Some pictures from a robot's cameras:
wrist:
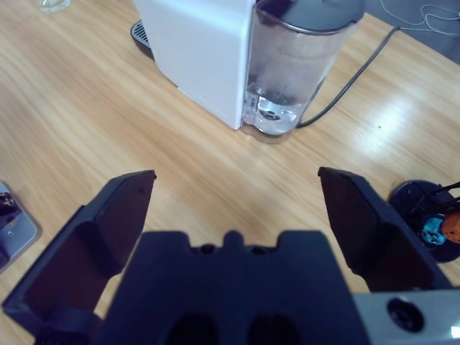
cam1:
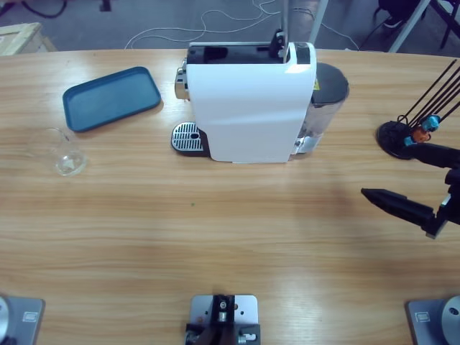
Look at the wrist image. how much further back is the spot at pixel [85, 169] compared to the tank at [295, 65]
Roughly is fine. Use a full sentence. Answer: The spot at pixel [85, 169] is farther from the camera than the tank at [295, 65] by 4 in.
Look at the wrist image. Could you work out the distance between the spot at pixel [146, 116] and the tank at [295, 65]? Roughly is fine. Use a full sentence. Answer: The vector from the spot at pixel [146, 116] to the tank at [295, 65] has a length of 9 in.
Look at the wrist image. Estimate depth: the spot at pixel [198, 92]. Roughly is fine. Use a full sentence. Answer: The distance between the lens and the spot at pixel [198, 92] is 12 in.
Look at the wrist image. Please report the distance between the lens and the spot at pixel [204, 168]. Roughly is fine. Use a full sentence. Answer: Seen from the camera, the spot at pixel [204, 168] lies at a depth of 12 in.
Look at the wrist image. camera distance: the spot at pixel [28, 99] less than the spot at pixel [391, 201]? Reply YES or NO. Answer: NO
